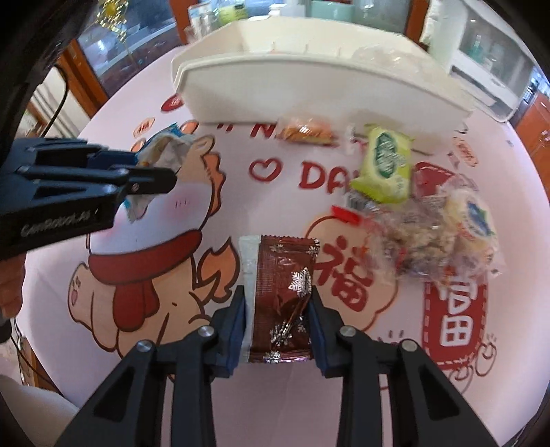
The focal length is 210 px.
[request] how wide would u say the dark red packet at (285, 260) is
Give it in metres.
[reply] 0.027 m
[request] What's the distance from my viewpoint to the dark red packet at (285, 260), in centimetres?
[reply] 10.9 cm
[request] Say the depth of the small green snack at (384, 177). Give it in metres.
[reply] 0.131 m
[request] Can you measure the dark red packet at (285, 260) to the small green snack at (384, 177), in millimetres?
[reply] 94 mm
